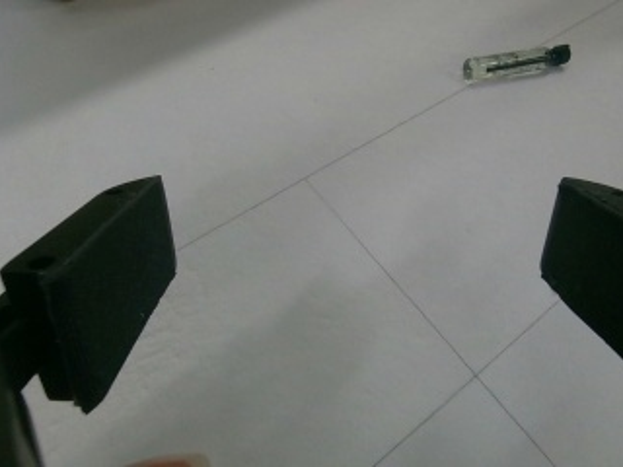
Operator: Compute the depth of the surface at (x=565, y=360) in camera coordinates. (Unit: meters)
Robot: Depth: 0.130 meters.
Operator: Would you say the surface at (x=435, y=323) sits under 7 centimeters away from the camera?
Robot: No
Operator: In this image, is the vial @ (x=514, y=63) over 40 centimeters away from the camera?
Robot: No
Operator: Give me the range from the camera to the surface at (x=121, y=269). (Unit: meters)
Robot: Depth: 0.076 meters.
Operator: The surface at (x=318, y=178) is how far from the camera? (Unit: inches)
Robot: Looks like 6.5 inches.
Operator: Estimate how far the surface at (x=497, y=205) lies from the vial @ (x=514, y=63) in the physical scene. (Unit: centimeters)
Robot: 7.7 centimeters
